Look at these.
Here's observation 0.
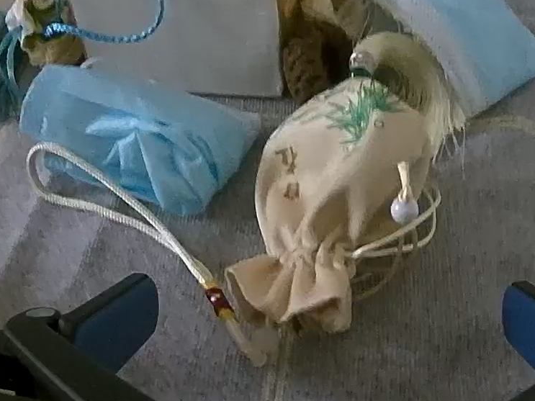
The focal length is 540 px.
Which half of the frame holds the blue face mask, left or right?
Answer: Left
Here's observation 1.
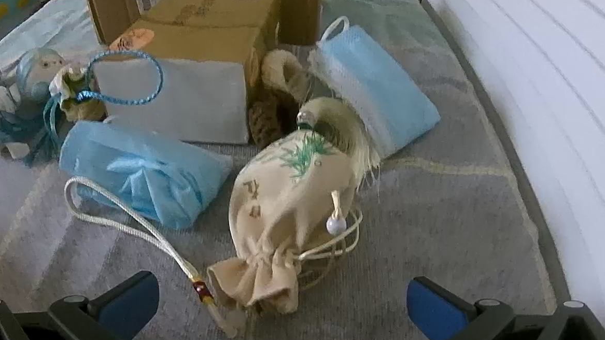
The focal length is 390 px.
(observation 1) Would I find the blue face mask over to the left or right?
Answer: Left
